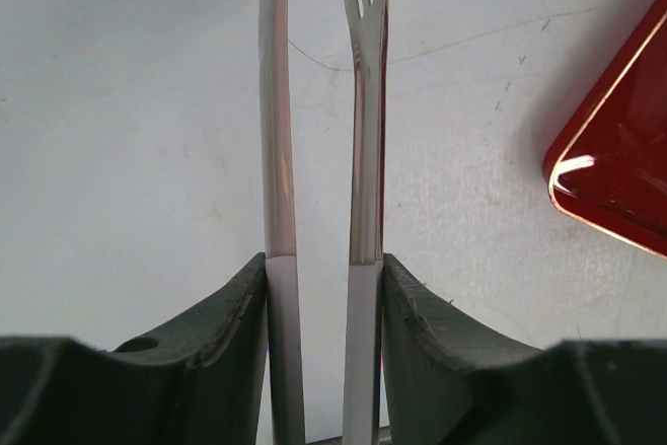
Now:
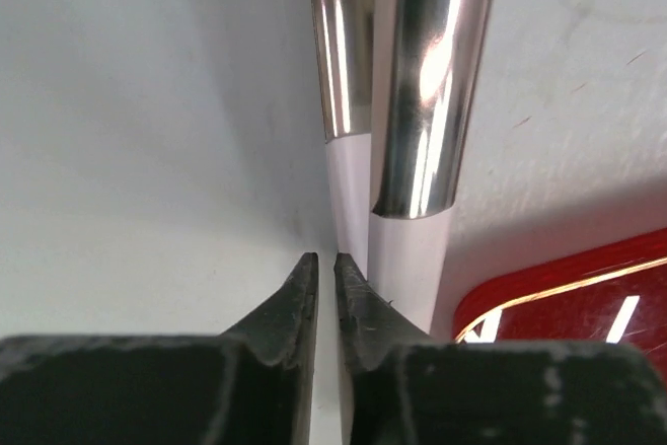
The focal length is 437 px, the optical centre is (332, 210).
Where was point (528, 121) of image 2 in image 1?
[329, 128]
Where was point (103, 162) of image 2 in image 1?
[98, 193]
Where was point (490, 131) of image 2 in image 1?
[310, 137]
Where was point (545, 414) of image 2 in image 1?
on the gripper
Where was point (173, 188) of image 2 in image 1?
[140, 201]
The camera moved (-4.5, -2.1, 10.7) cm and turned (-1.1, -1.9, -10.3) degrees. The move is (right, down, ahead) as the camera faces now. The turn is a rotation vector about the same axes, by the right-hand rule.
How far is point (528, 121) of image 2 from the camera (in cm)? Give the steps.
Same point in image 1: (329, 128)
Lens distortion: small
Corrected for the turn = (329, 128) rotated by (1.1, 1.9, 10.3) degrees = (359, 121)
Disparity in x = 359 - 528 = -169 px
Pixels from centre = 359 - 332 = 27 px
Depth = (focal length * move right - pixels from centre * move ahead) / disparity = (437 * (-4.5) - 27 * 10.7) / (-169) = (-1966.5 - 288.9) / (-169) = -2255.4 / (-169) = 13.3 cm
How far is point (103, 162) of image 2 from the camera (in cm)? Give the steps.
Same point in image 1: (98, 193)
Lens distortion: small
Corrected for the turn = (98, 193) rotated by (1.1, 1.9, 10.3) degrees = (123, 145)
Disparity in x = 123 - 103 = 20 px
Pixels from centre = 123 - 332 = -209 px
Depth = (focal length * move right - pixels from centre * move ahead) / disparity = (437 * (-4.5) - (-209) * 10.7) / 20 = (-1966.5 - (-2236.3)) / 20 = 269.8 / 20 = 13.5 cm
